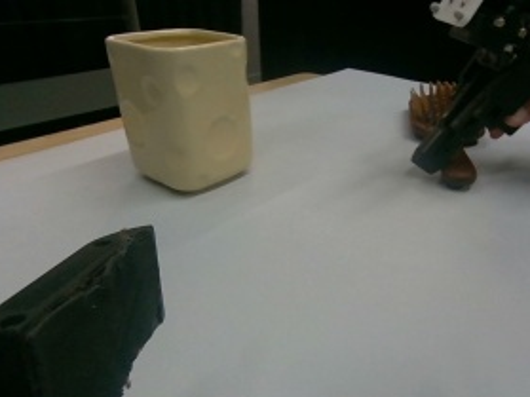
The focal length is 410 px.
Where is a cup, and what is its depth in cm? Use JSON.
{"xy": [177, 67], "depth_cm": 27.4}
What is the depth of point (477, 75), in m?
0.343
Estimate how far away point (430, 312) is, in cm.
23.0
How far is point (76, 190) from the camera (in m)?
0.331
